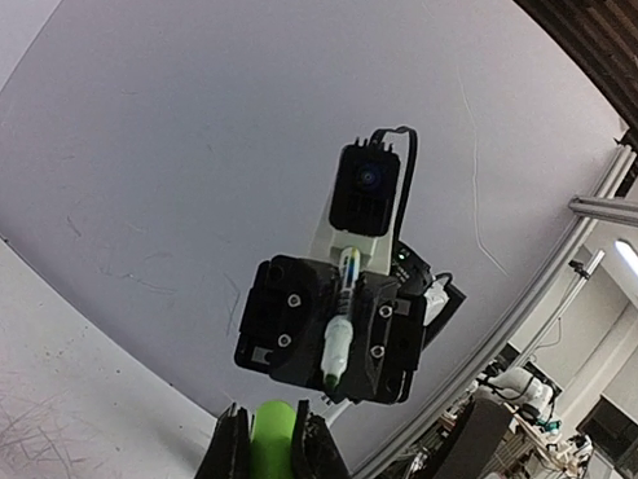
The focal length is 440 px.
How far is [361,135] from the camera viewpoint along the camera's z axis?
2.364ft

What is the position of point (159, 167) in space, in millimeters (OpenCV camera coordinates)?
(-277, -124, 726)

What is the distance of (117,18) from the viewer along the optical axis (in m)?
0.670

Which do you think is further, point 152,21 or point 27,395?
point 152,21

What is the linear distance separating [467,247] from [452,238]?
0.035m

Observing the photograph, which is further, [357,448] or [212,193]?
[357,448]

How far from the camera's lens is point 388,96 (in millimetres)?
709

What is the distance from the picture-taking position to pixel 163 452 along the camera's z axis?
0.587 metres

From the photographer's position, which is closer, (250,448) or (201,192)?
(250,448)

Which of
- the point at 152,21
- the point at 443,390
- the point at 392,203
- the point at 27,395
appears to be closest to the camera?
the point at 392,203

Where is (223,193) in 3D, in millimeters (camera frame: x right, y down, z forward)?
(-163, -78, 737)

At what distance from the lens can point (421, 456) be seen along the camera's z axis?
2.280 metres

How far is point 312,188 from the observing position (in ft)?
2.412

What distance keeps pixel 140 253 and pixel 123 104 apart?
0.887 ft

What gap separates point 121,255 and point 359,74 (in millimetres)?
528

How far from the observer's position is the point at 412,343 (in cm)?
24.9

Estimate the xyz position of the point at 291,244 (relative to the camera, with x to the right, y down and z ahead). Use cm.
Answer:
(-4.6, 0.8, 75.2)

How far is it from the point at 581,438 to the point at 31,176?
3.099 m

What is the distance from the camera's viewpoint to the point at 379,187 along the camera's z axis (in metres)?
0.257

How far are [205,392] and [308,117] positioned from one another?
53.6 centimetres

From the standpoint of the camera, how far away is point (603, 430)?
4.252 meters

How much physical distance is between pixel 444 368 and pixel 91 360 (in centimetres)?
62.6

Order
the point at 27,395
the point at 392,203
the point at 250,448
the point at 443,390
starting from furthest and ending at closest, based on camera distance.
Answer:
the point at 443,390
the point at 27,395
the point at 392,203
the point at 250,448
